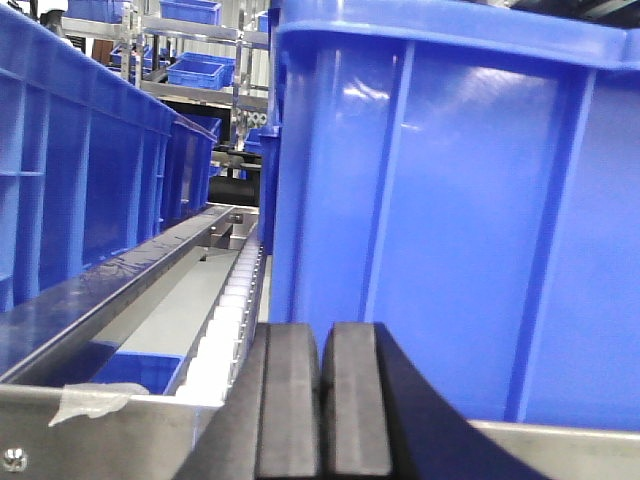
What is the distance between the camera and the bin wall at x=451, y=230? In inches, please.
~7.5 in

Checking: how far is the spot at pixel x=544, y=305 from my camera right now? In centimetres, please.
~20.2 cm

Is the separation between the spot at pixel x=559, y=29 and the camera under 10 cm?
no

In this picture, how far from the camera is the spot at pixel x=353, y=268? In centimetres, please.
~19.2 cm

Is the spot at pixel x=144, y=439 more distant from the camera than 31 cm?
no

